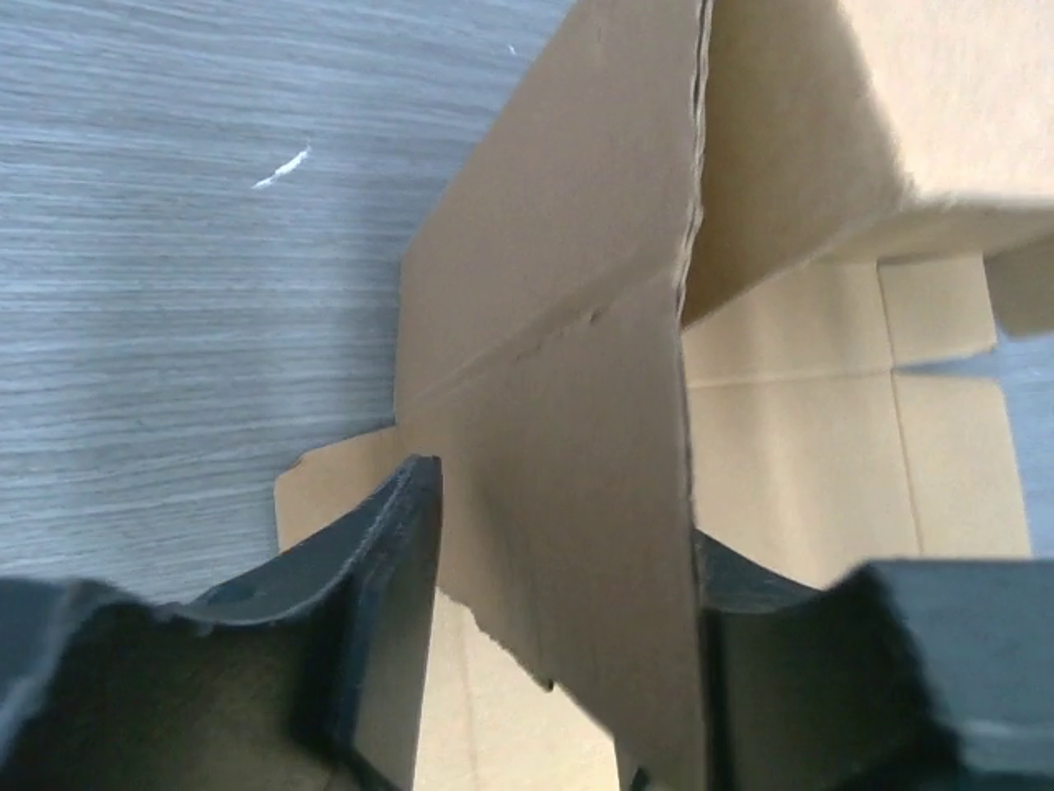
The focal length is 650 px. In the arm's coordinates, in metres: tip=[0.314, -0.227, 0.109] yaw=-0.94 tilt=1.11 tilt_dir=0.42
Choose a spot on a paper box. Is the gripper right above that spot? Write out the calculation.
Paper box: at (631, 369)
Where the gripper would land: (416, 494)
Gap right in the image ≈ -0.010 m (as if seen from straight overhead; perspective puts the point's pixel right of the landing spot)
Gap up in the image ≈ 0.010 m
Image right, in the arm's axes = (cos(yaw), sin(yaw)) = (cos(-0.94), sin(-0.94)) = (0.590, -0.808)
Image up, in the arm's axes = (-sin(yaw), cos(yaw)) = (0.808, 0.590)
Move = gap right × image right + gap up × image up = -0.010 × (0.590, -0.808) + 0.010 × (0.808, 0.590) = (0.002, 0.014) m
Goal = tip + move = (0.314, -0.227) + (0.002, 0.014) = (0.316, -0.213) m
Length of the move = √(0.002² + 0.014²) = 0.014 m
Lined up (within 0.02 m)? 0.014 < 0.02, so yes
